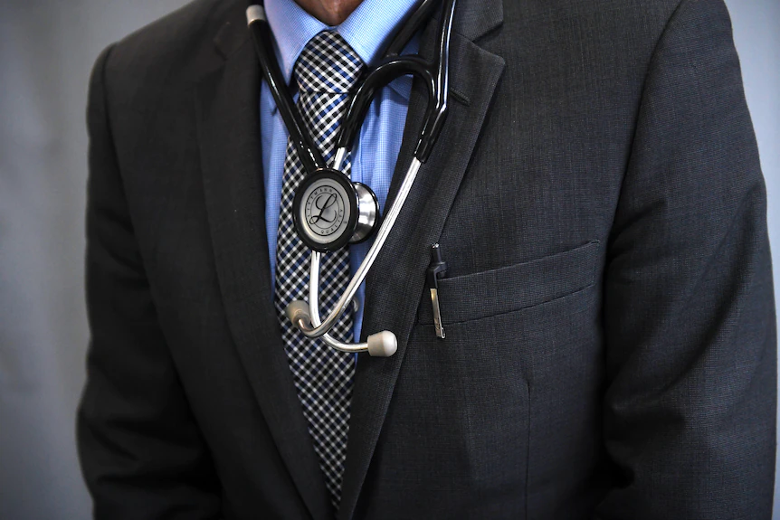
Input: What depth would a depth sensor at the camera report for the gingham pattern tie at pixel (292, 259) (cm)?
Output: 59.0
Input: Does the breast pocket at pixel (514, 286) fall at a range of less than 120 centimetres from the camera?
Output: yes
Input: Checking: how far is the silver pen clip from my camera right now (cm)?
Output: 53.7
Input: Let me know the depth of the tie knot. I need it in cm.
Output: 58.6
